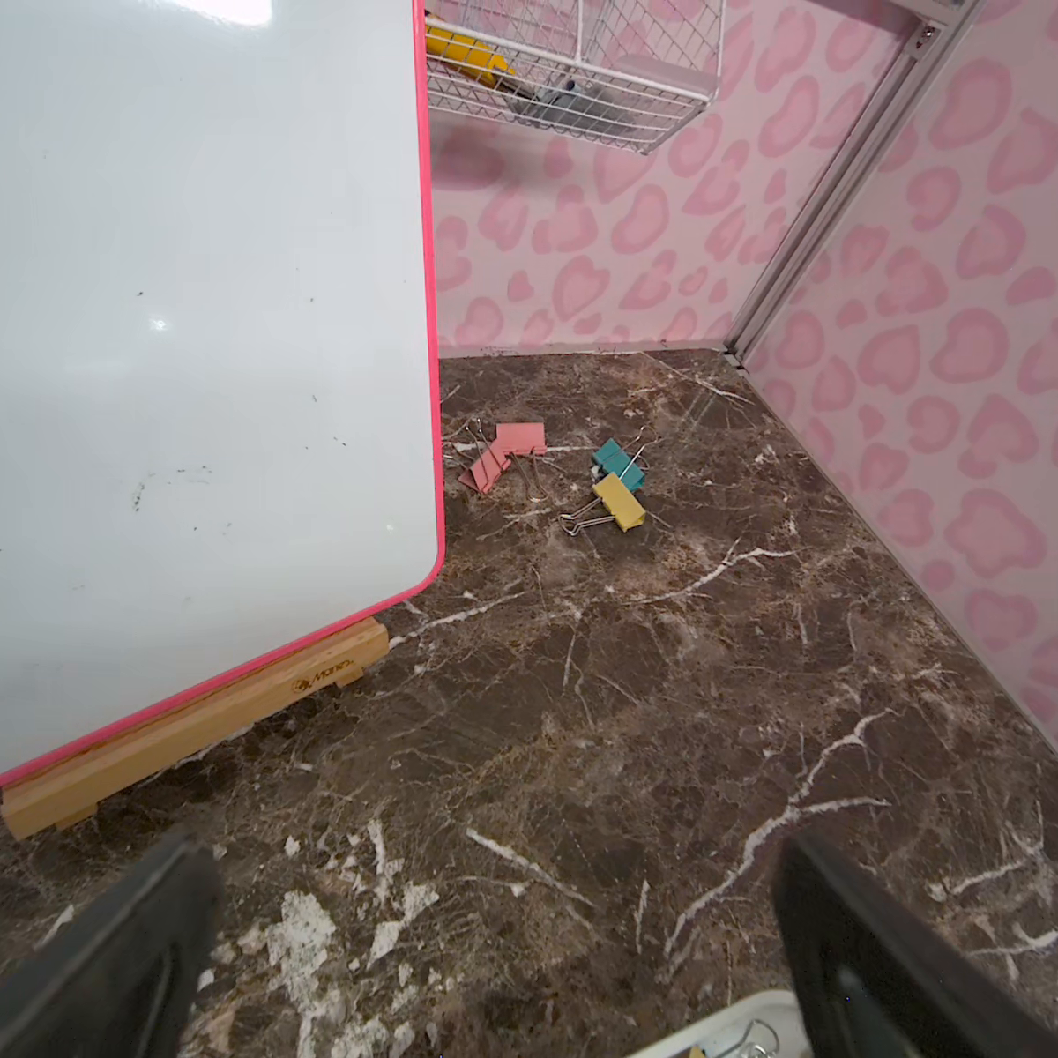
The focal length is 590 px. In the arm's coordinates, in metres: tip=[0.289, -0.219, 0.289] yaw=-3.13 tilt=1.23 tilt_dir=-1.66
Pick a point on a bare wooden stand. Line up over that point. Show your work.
Bare wooden stand: at (53, 799)
Spot straight below the gripper: (351, 1029)
Offset right in the image ≈ -0.148 m
Offset up in the image ≈ 0.070 m
Image right, in the arm's axes = (cos(yaw), sin(yaw)) = (cos(-3.13), sin(-3.13)) = (-1.000, -0.012)
Image up, in the arm's axes = (-sin(yaw), cos(yaw)) = (0.012, -1.000)
Move = offset right × image right + offset up × image up = -0.148 × (-1.000, -0.012) + 0.070 × (0.012, -1.000) = (0.149, -0.068) m
Target = tip + move = (0.289, -0.219) + (0.149, -0.068) = (0.438, -0.287) m
Distance to move = √(0.149² + (-0.068)²) = 0.164 m
Lined up before the move (within 0.02 m)? 0.164 ≥ 0.02, so no
